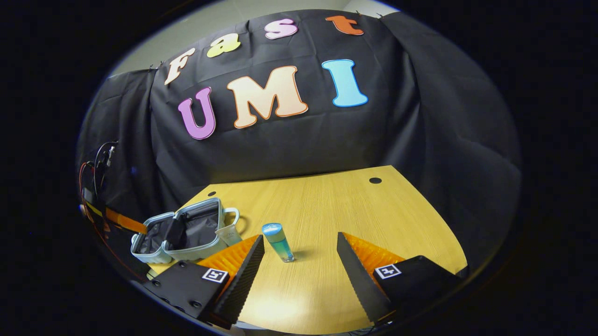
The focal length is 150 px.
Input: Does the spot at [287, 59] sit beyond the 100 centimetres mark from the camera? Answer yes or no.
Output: no
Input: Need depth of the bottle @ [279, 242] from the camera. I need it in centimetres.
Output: The z-distance from the camera to the bottle @ [279, 242] is 26.1 centimetres.
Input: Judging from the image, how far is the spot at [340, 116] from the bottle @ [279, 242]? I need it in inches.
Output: The actual distance between the spot at [340, 116] and the bottle @ [279, 242] is close to 24.9 inches.
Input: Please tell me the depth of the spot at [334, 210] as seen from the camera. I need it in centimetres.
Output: The distance between the lens and the spot at [334, 210] is 48.5 centimetres.
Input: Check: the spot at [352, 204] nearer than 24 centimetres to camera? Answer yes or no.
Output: no
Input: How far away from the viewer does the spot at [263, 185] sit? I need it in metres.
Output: From the viewpoint of this photo, the spot at [263, 185] is 0.777 metres away.
